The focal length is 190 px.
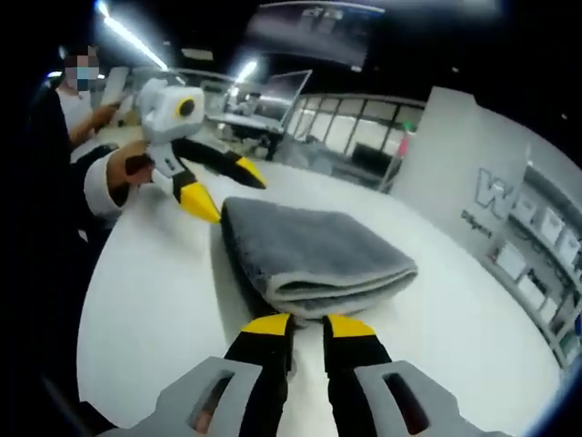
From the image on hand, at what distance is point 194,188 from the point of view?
163 millimetres

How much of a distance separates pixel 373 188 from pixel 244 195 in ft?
8.953

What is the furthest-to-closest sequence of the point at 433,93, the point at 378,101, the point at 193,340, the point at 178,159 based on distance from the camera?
the point at 378,101 → the point at 433,93 → the point at 178,159 → the point at 193,340

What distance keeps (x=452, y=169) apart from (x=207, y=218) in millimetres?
3003

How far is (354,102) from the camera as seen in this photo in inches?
154.66

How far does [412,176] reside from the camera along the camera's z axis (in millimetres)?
2551

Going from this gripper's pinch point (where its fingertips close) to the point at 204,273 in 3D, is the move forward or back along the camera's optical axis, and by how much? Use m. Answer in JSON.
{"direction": "forward", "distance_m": 0.031}

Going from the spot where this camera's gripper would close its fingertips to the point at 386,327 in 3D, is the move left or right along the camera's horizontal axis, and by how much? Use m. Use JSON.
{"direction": "right", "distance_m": 0.080}

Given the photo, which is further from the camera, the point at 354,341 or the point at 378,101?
the point at 378,101

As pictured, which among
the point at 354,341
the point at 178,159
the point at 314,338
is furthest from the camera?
the point at 178,159

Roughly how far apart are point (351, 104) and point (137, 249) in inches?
200.97

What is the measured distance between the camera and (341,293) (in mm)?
140

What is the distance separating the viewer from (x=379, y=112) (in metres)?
3.480

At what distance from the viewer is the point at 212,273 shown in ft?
0.535

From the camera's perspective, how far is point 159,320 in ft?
0.328

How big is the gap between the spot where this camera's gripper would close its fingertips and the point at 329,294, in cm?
1.3

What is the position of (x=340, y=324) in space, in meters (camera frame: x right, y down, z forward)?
(0.020, 0.052, 0.092)

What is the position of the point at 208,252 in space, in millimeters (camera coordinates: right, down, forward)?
(-100, 27, 185)

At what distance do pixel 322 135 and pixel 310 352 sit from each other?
5.298 m

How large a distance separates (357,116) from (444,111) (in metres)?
2.308

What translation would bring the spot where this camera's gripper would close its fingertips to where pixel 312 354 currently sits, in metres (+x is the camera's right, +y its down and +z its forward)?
(-0.004, 0.046, 0.001)

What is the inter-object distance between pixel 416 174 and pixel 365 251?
9.685 feet

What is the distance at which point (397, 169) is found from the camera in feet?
8.803

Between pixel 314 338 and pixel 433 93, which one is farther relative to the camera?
pixel 433 93

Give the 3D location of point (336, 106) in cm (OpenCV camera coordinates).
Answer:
(84.9, -315.1, 435.0)

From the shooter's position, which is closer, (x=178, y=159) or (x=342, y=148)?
(x=178, y=159)

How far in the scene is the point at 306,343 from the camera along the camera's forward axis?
13.7 cm
